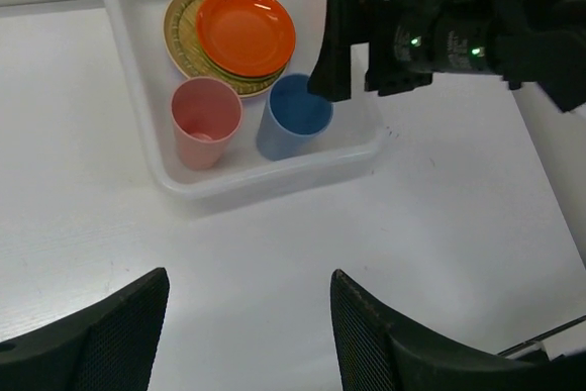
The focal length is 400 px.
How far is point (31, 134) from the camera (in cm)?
54.6
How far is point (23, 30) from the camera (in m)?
0.572
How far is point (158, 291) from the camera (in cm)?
13.6
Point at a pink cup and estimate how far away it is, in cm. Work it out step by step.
Position in the image: (205, 105)
Opposite edges: (206, 77), (206, 168)
Size in pixels = 168 - 77 = 91 px
Real size ≈ 12.3 cm
Distance = focal length × real size / size in pixels = 400 × 12.3 / 91 = 54.1 cm
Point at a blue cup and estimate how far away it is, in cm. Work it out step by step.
Position in the image: (297, 115)
Opposite edges: (268, 96), (308, 142)
Size in pixels = √((308 - 268)² + (142 - 96)²) = 61 px
Real size ≈ 8.2 cm
Distance = focal length × real size / size in pixels = 400 × 8.2 / 61 = 53.8 cm
